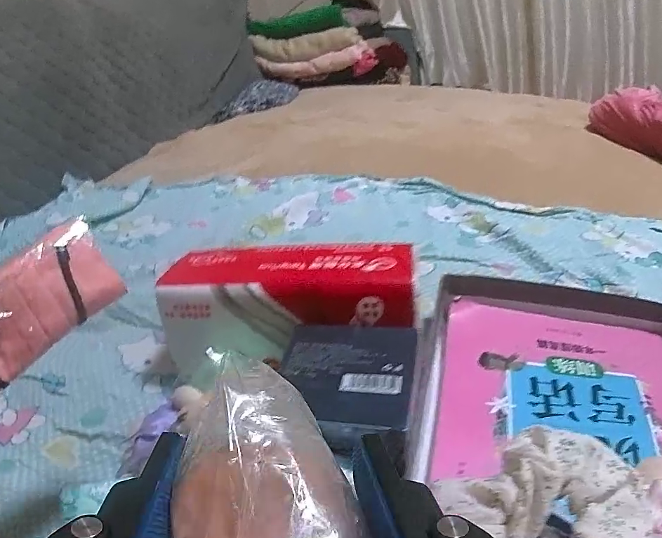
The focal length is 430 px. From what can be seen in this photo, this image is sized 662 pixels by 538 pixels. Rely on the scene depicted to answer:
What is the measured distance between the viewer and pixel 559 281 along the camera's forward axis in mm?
400

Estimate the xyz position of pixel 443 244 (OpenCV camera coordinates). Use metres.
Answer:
(0.126, -0.029, 0.478)

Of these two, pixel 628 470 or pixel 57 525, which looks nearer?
pixel 628 470

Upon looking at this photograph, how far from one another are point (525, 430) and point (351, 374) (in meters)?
0.094

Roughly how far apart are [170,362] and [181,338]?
5.9 centimetres

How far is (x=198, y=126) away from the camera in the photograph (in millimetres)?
1315

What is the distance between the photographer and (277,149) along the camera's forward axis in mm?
861

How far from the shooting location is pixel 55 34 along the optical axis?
0.770 meters

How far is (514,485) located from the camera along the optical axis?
5.99 inches

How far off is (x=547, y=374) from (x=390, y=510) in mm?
249

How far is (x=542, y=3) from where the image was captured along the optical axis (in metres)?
2.124

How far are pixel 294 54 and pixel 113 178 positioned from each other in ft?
4.164

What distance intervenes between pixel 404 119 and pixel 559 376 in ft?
2.976

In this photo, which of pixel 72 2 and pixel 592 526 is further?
pixel 72 2

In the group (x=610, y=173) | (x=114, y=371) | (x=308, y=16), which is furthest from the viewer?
(x=308, y=16)

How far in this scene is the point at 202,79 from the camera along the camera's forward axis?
135.9 centimetres

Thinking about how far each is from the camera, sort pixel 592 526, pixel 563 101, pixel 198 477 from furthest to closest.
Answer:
pixel 563 101
pixel 592 526
pixel 198 477

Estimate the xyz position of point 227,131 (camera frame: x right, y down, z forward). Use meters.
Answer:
(-0.261, -0.366, 1.078)

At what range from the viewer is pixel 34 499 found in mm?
202

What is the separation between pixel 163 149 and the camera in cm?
99.1

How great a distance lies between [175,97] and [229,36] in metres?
0.556

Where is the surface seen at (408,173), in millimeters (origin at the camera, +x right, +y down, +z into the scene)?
(124, -153, 677)

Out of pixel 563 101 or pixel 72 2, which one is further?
pixel 563 101
